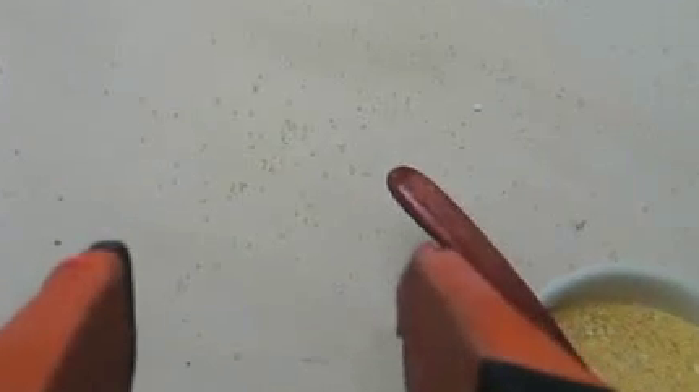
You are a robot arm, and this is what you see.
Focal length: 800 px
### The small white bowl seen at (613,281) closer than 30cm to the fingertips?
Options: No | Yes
Yes

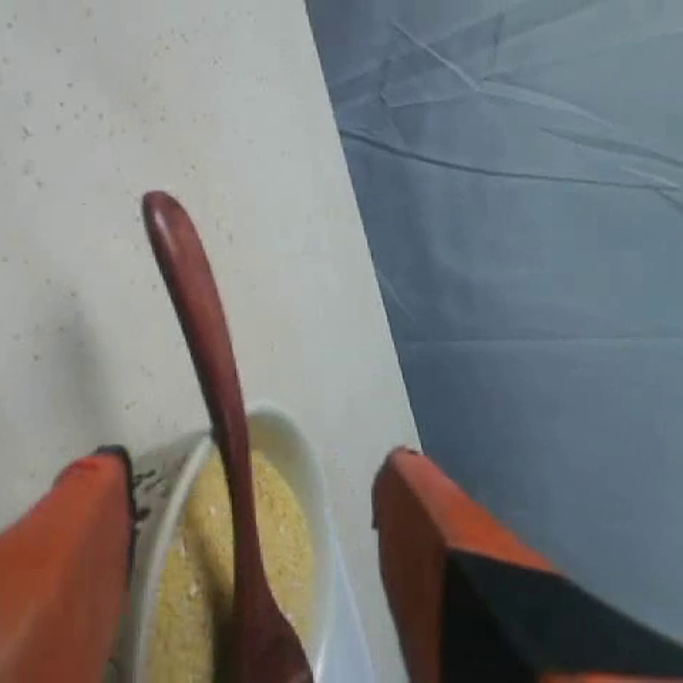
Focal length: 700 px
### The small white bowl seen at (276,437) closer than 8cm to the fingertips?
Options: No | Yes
No

